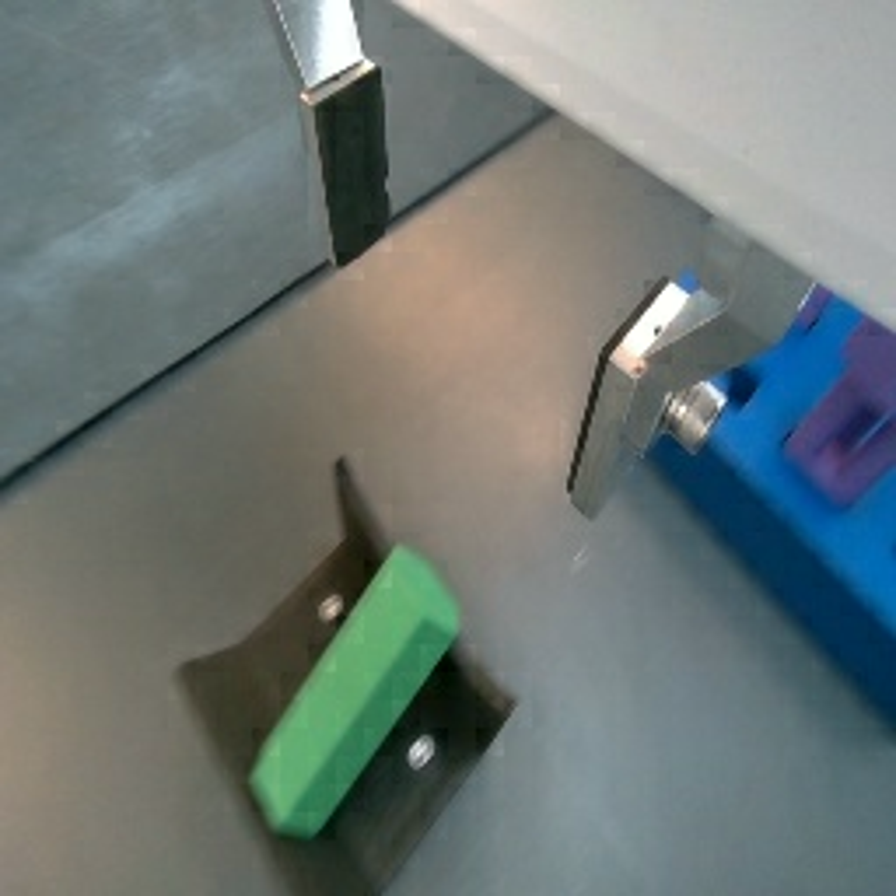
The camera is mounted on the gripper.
Does the bright green hexagonal prism bar @ (358, 691) fit in 0.02 m of space side to side? Answer yes or no.
no
From the bright green hexagonal prism bar @ (358, 691), how far is the dark notched fixture @ (260, 666)? In m, please. Digits only.
0.089
